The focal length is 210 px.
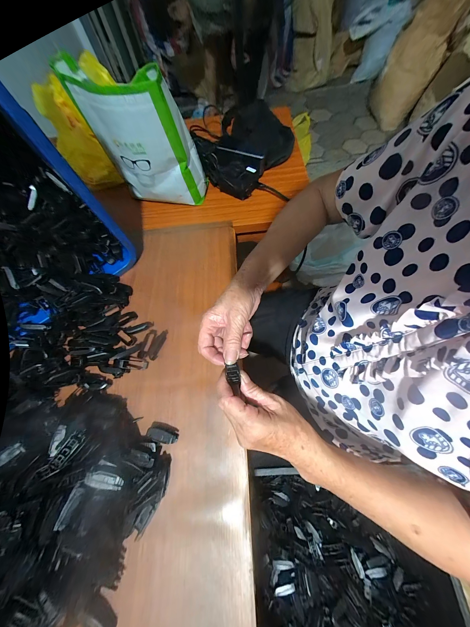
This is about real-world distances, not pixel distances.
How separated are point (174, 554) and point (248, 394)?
0.253 metres

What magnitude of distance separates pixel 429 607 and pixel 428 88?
110.80 inches

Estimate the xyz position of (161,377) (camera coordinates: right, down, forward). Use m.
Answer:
(-0.134, 0.117, 0.379)

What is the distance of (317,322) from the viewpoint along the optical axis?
0.351 metres

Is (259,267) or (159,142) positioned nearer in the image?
(259,267)

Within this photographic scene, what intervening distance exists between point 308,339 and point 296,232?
0.580 ft

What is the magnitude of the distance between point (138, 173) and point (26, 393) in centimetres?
48.2

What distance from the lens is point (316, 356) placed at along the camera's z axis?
342 millimetres

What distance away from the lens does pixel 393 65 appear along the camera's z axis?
1.688 m

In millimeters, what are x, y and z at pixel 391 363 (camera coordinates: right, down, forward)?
(167, 53, 222)

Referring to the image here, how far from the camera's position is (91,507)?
275 mm

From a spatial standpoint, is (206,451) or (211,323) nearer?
(211,323)

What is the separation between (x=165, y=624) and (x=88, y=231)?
62.8cm

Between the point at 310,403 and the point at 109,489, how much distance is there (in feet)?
1.125

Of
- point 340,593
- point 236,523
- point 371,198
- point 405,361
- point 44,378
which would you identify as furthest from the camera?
point 340,593

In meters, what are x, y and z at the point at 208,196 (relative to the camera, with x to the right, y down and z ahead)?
(-0.073, -0.317, 0.563)

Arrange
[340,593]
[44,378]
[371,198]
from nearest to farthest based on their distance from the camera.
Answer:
[371,198]
[44,378]
[340,593]

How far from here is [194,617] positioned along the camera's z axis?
260 millimetres

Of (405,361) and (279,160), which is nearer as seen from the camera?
(405,361)

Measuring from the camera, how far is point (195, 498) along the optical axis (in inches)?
12.00

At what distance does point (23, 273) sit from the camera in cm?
40.7

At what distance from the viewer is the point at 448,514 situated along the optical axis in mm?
215

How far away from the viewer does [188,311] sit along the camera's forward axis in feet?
1.398
